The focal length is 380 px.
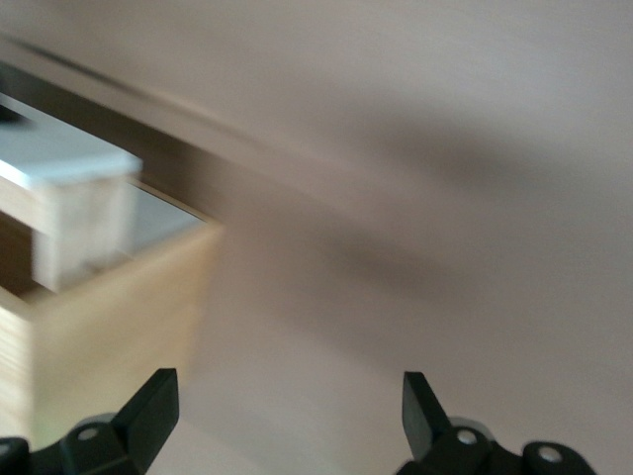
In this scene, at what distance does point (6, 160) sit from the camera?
0.240 m

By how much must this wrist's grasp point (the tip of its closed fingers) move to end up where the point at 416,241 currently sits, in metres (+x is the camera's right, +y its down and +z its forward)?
(0.098, -0.057, 0.177)

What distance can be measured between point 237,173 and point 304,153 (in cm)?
7.3

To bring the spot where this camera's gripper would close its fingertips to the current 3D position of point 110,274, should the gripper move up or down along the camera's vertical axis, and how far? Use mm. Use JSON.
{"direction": "up", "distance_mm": 33}

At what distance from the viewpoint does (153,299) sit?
14.37 inches

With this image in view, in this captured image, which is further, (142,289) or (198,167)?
(198,167)

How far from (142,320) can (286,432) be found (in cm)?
23.9

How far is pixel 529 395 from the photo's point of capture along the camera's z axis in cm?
35.5

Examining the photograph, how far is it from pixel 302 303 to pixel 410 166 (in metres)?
0.179

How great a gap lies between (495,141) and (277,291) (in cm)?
25.1

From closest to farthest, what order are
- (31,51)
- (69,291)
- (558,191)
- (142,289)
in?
(69,291), (558,191), (142,289), (31,51)

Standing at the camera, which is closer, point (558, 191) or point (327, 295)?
point (558, 191)

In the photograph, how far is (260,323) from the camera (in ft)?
1.413

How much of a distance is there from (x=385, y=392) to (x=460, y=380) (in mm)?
80

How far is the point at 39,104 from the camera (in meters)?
0.427

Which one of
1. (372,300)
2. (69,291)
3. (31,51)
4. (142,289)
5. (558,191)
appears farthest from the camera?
(31,51)

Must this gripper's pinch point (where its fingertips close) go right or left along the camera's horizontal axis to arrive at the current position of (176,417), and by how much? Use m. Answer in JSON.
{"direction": "left", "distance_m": 0.045}

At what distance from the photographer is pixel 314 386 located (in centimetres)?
43.7

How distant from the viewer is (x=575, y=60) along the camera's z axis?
10.28 inches

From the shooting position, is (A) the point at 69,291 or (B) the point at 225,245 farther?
(B) the point at 225,245

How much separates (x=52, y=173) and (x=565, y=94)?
35.2 cm

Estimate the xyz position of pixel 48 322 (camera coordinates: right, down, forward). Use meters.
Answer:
(-0.182, 0.056, 0.255)

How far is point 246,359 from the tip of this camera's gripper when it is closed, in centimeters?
31.5

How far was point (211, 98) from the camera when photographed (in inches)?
14.08

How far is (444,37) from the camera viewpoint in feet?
0.922

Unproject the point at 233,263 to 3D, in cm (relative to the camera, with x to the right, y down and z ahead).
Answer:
(-9.2, 2.7, 41.5)

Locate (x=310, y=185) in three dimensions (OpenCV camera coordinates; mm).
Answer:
(-8, -50, 355)
